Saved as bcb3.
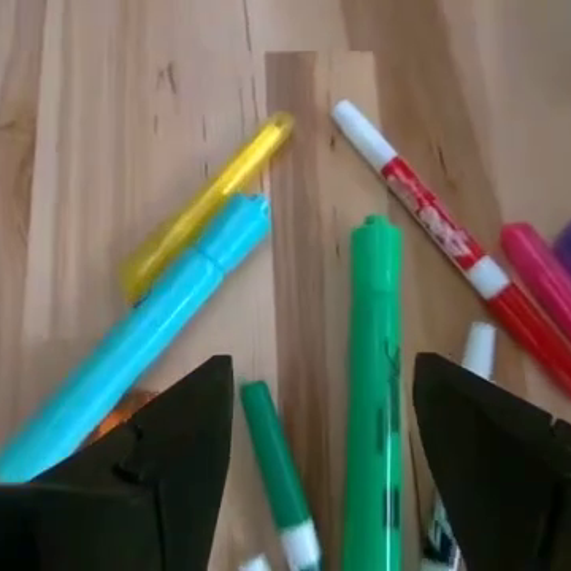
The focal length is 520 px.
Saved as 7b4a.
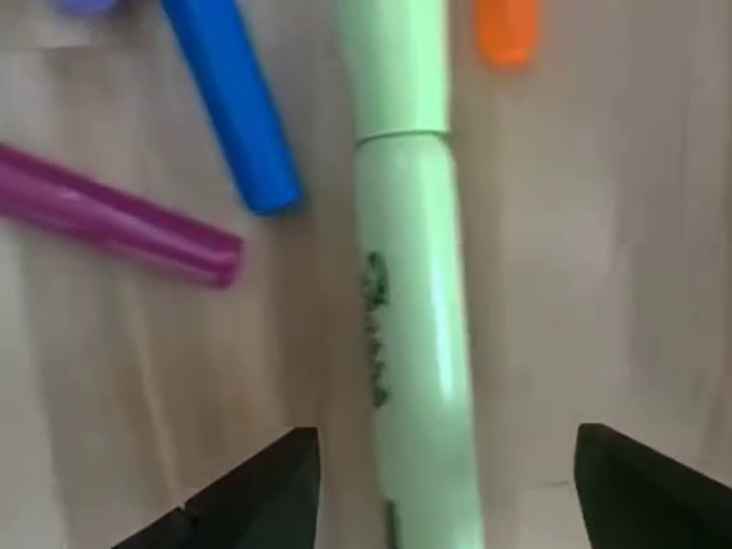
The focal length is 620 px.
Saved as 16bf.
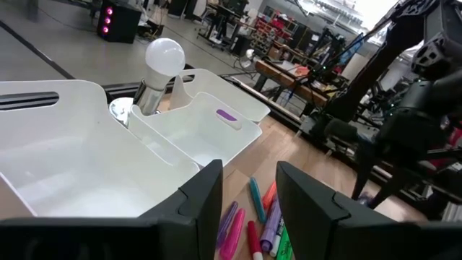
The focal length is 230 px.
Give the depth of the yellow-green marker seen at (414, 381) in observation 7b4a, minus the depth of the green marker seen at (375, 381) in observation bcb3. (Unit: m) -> -0.059 meters.
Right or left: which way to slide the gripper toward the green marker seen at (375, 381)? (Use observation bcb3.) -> Right.
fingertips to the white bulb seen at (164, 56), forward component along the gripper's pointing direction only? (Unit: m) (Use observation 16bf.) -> ~0.248 meters.
